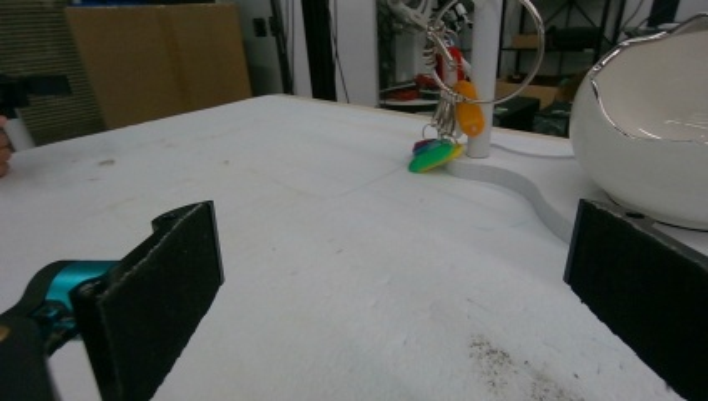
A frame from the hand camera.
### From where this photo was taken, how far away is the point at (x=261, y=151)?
around 42.1 cm

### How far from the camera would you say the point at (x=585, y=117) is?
around 21.5 cm

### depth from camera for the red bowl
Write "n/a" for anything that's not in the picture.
n/a

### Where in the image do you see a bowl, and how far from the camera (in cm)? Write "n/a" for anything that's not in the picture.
(x=647, y=142), 17.9 cm

